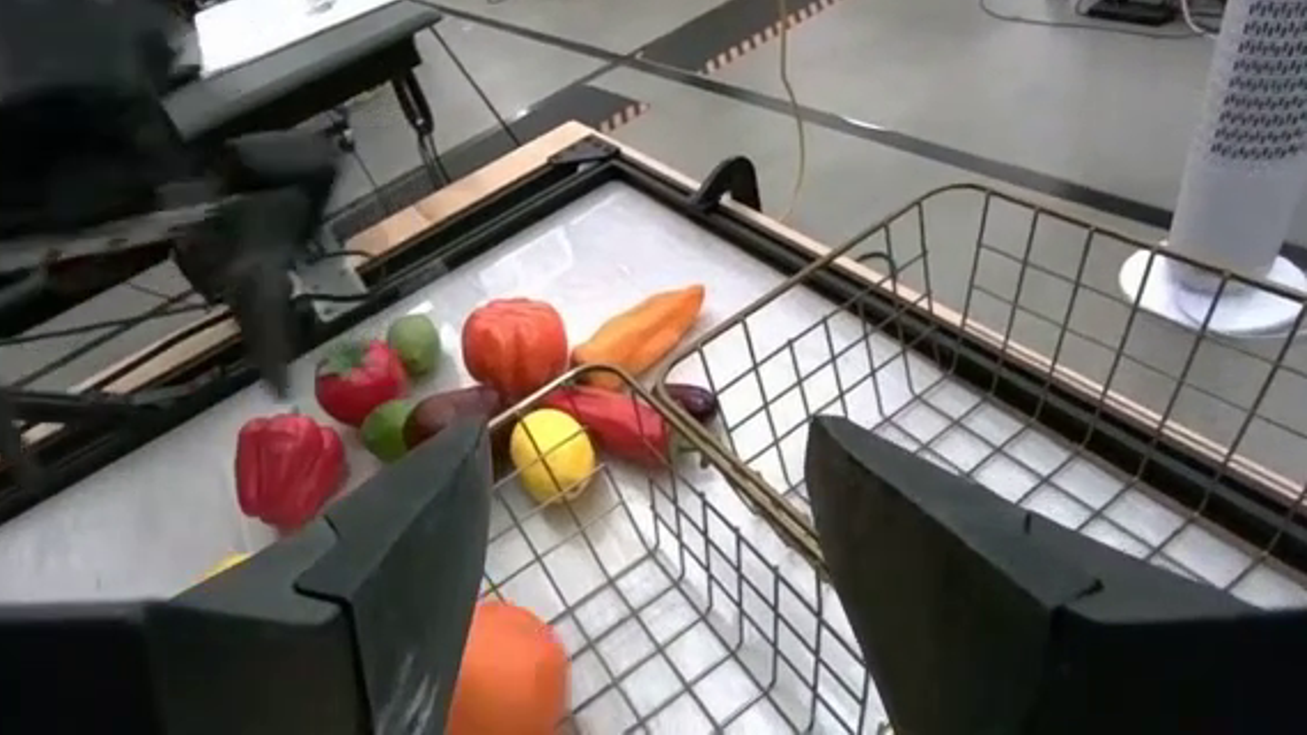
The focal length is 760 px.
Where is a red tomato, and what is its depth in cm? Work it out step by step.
Pixel: (359, 370)
Edges: (320, 405), (394, 354)
Size in the image = sqrt((394 - 320)^2 + (405 - 354)^2) = 90 px
Real size: about 6.7 cm
Depth = focal length * real size / size in the image = 760 * 6.7 / 90 = 56.6 cm
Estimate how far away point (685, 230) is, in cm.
69.5
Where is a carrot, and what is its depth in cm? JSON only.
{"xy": [642, 334], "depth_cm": 55.9}
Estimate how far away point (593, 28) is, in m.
3.871
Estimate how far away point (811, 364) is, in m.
0.520
